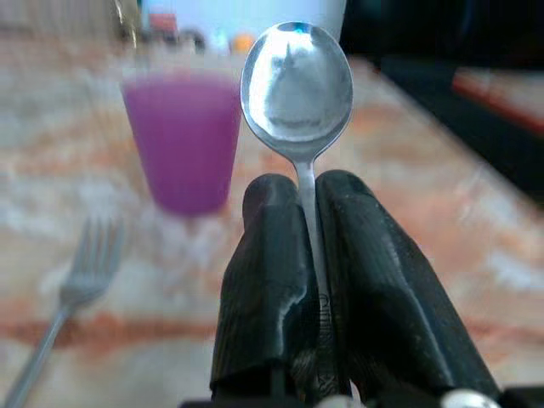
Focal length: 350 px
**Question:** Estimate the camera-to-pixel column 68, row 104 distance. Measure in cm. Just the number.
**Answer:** 39.7

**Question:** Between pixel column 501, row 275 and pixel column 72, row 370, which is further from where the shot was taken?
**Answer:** pixel column 501, row 275

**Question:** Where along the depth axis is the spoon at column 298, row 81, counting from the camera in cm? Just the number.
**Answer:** 12.3

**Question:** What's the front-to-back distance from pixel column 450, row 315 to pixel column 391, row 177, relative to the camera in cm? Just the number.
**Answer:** 23.8

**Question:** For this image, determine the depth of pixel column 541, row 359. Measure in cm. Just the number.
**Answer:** 16.0

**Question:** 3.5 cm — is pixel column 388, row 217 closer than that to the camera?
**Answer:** no

